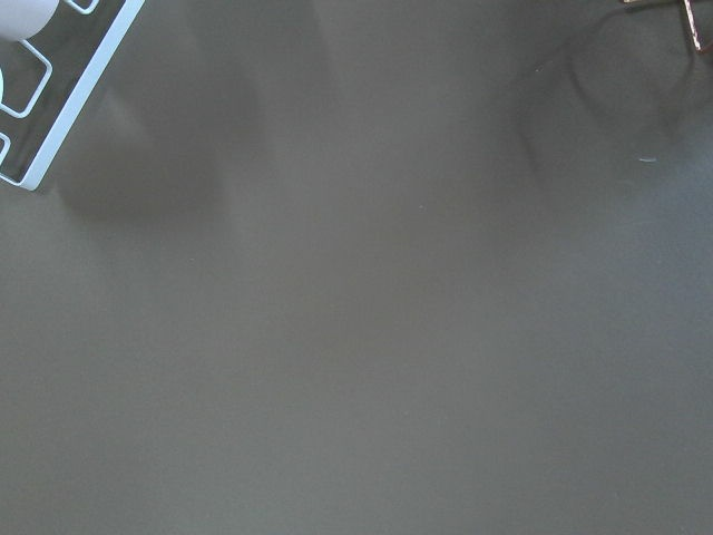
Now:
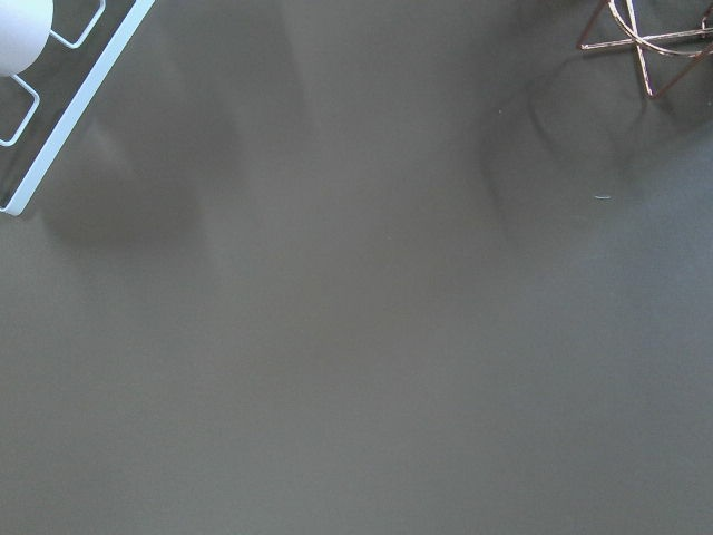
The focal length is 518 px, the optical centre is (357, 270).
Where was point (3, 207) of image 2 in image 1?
[18, 182]
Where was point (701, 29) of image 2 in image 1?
out of view
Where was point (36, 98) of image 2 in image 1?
[48, 67]
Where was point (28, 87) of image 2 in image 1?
[39, 54]
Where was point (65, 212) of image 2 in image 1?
[82, 185]
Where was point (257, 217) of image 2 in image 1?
[282, 188]
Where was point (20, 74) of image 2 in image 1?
[30, 39]
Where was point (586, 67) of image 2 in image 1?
[629, 21]
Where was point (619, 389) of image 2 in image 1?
[668, 361]
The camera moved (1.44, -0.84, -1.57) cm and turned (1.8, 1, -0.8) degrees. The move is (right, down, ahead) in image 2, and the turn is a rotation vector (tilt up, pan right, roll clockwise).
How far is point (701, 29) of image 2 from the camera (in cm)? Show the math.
In image 1: out of view, so can't triangulate
Estimated depth ≈ 35.8 cm
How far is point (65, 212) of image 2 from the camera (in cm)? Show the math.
In image 1: (82, 185)
Lens distortion: small
With the camera's turn undone = (82, 185) rotated by (-1.8, -1, 0.8) degrees = (73, 197)
Disparity in y = 197 - 212 = -15 px
Pixels from centre = 197 - 270 = -73 px
Depth = (focal length · move down - pixels from centre · move ahead) / disparity = (518 · (-0.84) - (-73) · (-1.57)) / (-15) = (-435.12 - 114.61) / (-15) = -549.73 / (-15) = 36.6 cm
